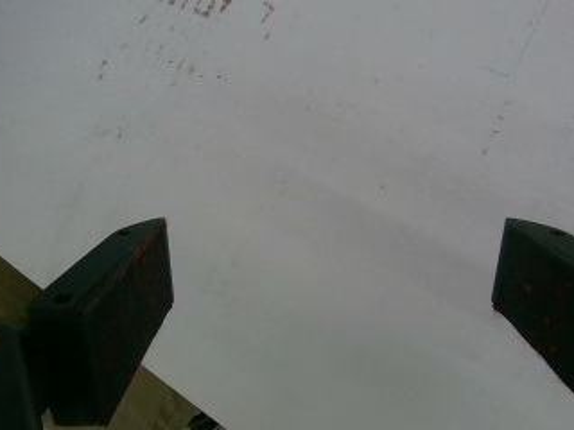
Give me the depth of the spot at pixel column 291, row 90. Round it. Reply in plain English. -> The camera is separated from the spot at pixel column 291, row 90 by 11in.
If you measured straight from the spot at pixel column 151, row 29 to the spot at pixel column 200, row 199 with a ruler, what would you get? Round it. Reply in plain English. -> The vector from the spot at pixel column 151, row 29 to the spot at pixel column 200, row 199 has a length of 6in.
I need the actual distance from the spot at pixel column 418, row 310 to the spot at pixel column 291, row 90, not the on-screen one. Round it. Reply in plain English. -> Straight-line distance, the spot at pixel column 418, row 310 to the spot at pixel column 291, row 90: 7in.
Is the spot at pixel column 200, row 199 nearer the camera than the spot at pixel column 151, row 29 is? Reply YES or NO. -> YES.
